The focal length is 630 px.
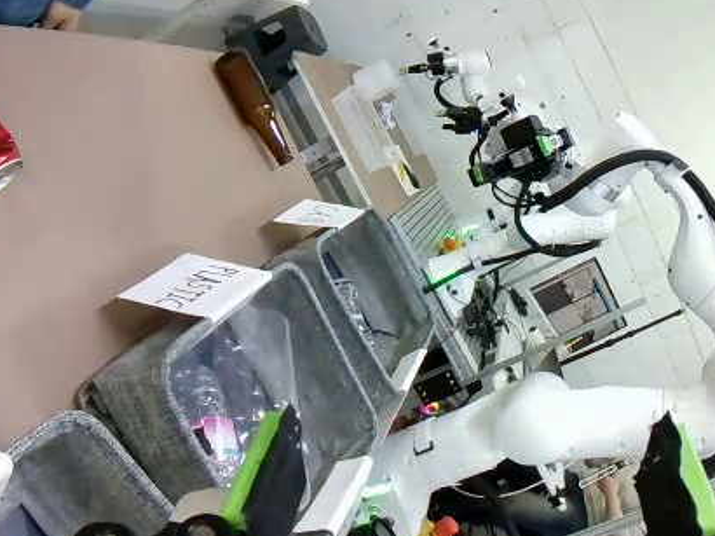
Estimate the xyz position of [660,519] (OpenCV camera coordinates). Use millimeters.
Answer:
(64, 55, 118)

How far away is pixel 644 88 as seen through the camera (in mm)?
3149

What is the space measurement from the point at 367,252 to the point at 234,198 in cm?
26.4

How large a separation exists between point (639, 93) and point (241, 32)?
2.30 meters

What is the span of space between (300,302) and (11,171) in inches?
13.33

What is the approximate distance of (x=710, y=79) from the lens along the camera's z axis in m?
3.01

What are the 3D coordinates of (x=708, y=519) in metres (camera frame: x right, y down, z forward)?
(0.063, 0.046, 0.097)

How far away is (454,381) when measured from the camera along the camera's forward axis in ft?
7.13

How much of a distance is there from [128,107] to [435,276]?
4.747 ft

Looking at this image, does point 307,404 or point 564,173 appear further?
point 564,173

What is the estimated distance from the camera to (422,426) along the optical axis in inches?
38.75

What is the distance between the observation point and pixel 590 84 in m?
3.24

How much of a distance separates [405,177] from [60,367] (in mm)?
2079

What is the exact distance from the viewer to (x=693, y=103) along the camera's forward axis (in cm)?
307.8

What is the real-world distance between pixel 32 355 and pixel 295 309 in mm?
311

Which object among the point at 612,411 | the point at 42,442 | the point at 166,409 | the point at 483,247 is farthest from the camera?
the point at 483,247

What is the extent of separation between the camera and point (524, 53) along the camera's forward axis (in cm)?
331.1

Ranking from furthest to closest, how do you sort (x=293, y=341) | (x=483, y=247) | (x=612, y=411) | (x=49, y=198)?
1. (x=483, y=247)
2. (x=612, y=411)
3. (x=293, y=341)
4. (x=49, y=198)

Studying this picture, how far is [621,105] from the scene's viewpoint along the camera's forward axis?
10.563 feet

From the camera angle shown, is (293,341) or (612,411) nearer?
(293,341)

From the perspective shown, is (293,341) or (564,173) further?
(564,173)

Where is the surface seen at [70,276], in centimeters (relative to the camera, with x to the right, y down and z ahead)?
(-25.2, 0.7, 51.7)

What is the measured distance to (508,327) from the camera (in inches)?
102.69
